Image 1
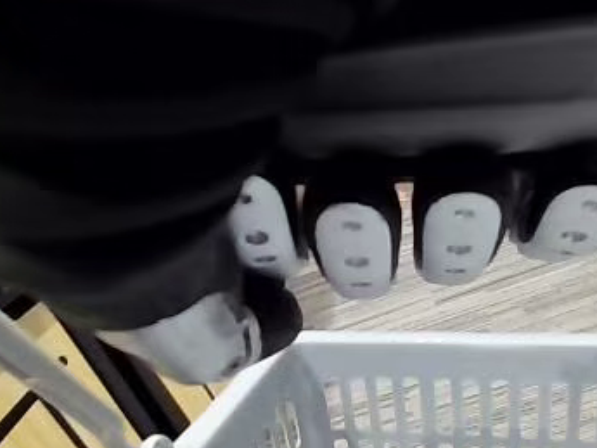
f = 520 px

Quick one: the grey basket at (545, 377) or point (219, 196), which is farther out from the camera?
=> The grey basket at (545, 377).
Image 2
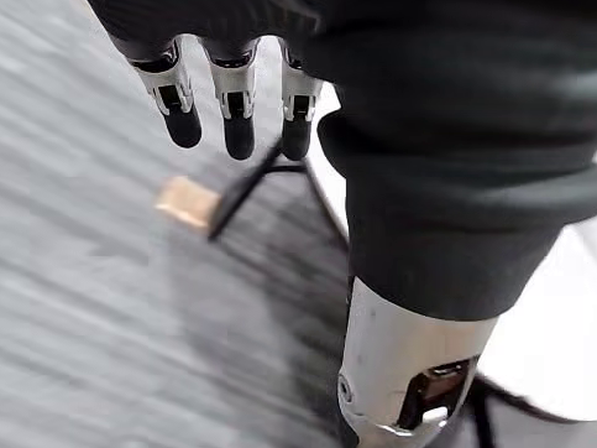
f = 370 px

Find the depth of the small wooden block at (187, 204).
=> It's roughly 87.0 centimeters from the lens.
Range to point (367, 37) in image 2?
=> The camera is 6.4 centimeters from point (367, 37) in image 2.
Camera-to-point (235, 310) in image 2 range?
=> It's roughly 78.2 centimeters from the lens.
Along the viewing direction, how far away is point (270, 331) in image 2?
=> Its depth is about 79.7 centimeters.
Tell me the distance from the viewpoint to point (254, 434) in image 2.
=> About 65.8 centimeters.
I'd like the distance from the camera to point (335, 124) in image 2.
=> I'd say 8.4 centimeters.
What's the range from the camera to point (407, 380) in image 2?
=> Depth: 13.5 centimeters.
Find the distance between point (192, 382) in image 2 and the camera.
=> 65.2 centimeters or so.
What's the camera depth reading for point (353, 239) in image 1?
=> It's roughly 8.8 centimeters from the lens.
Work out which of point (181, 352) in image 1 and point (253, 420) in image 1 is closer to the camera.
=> The closer one is point (181, 352) in image 1.
